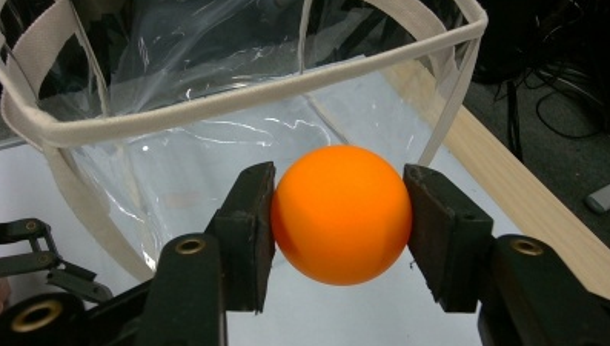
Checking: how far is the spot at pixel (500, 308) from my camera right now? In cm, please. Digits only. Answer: 6.6
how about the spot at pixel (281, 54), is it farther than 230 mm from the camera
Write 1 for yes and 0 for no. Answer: 1
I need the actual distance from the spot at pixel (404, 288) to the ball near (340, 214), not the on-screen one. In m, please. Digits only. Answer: 0.262
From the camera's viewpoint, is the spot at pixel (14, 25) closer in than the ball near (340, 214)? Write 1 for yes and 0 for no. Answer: 0
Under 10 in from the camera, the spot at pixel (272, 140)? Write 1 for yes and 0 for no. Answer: 0
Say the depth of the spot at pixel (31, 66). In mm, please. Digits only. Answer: 210
